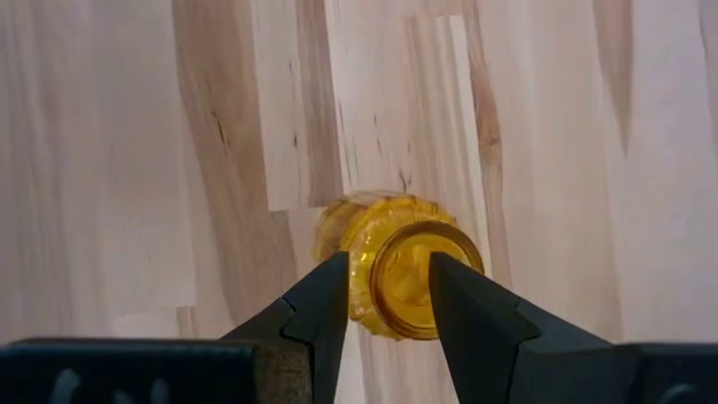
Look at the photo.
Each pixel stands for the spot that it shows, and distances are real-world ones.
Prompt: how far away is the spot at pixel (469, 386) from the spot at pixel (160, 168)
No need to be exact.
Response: 0.19 m

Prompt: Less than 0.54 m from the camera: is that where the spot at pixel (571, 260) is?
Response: yes

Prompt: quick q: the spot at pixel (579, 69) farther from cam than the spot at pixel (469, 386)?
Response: yes

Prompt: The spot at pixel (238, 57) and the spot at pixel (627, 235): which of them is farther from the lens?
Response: the spot at pixel (627, 235)

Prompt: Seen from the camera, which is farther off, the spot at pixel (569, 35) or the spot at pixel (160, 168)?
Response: the spot at pixel (569, 35)

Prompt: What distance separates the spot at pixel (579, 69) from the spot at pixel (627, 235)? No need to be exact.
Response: 0.12 m

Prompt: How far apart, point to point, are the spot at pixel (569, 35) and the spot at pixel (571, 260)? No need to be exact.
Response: 0.15 m

